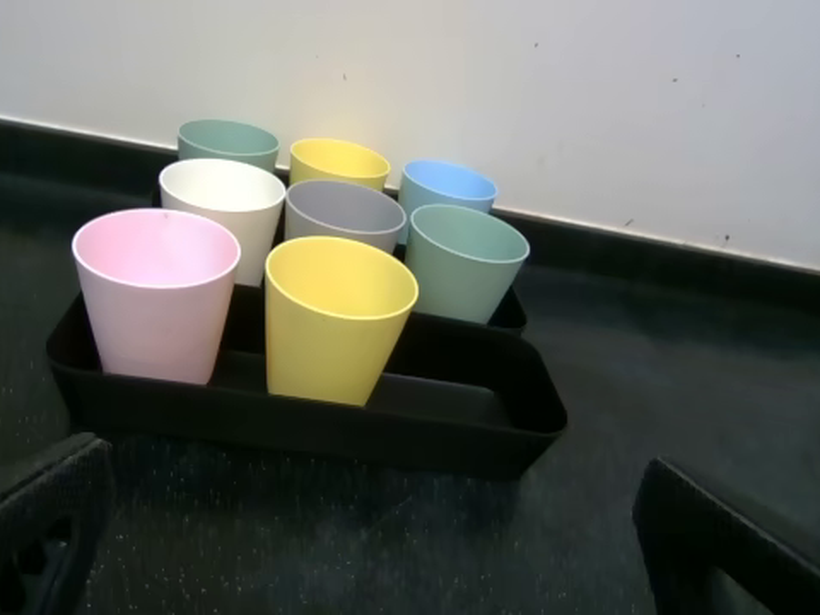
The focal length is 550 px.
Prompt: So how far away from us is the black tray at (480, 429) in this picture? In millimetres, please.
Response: around 273 mm

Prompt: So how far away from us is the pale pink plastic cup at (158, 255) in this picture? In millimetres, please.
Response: around 296 mm

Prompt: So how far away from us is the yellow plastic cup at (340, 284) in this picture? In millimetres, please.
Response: around 311 mm

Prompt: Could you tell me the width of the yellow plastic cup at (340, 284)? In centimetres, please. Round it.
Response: around 7 cm

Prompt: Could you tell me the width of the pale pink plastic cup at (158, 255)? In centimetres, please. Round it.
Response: around 7 cm

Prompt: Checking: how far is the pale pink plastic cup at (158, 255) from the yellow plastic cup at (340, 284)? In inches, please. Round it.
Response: around 4 in

